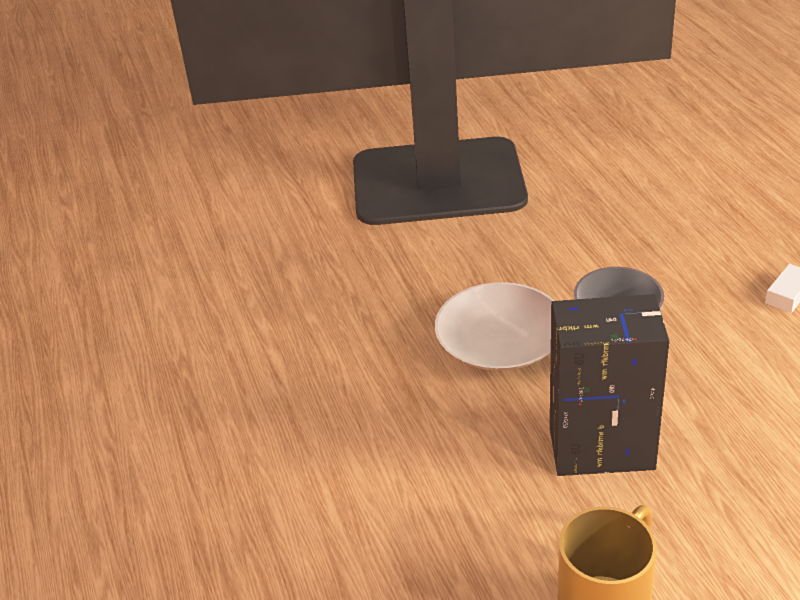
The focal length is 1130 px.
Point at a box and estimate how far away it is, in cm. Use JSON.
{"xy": [607, 384], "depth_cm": 100.9}
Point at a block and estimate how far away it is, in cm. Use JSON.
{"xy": [785, 290], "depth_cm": 124.0}
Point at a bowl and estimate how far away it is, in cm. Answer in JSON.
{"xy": [496, 326], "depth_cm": 125.4}
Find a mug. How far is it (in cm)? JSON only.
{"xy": [607, 555], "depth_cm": 97.0}
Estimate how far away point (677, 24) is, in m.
1.781
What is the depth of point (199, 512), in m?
1.085
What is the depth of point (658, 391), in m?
1.016
